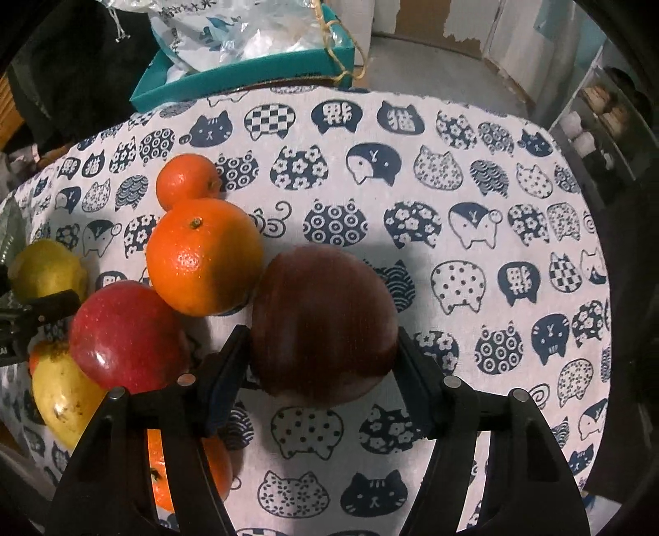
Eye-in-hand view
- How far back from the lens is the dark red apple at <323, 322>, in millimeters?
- approx. 76 mm
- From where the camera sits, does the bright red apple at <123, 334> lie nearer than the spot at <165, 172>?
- yes
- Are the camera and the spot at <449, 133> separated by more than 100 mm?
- yes
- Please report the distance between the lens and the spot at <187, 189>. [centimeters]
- approx. 13.4 cm
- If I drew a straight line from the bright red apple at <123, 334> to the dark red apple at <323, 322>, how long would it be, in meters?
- approx. 0.090 m
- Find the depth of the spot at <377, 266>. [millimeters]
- approx. 157 mm
